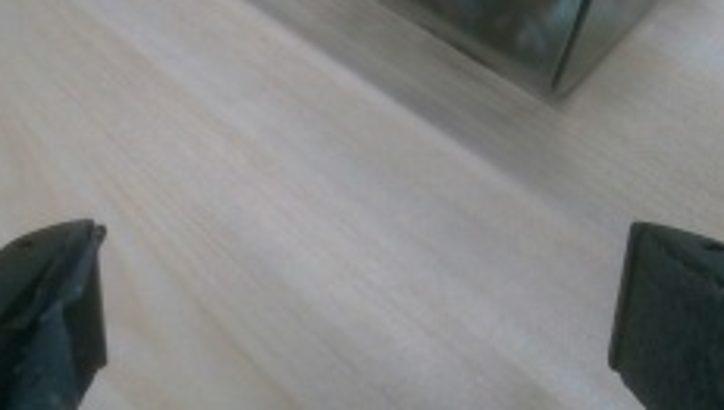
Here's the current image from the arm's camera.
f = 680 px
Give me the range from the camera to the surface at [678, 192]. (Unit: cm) 15 cm
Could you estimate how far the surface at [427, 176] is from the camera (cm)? 15 cm
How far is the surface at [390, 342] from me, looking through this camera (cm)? 13 cm
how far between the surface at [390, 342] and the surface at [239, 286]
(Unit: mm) 33 mm
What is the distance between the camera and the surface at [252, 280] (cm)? 14 cm
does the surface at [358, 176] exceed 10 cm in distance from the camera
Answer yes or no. yes
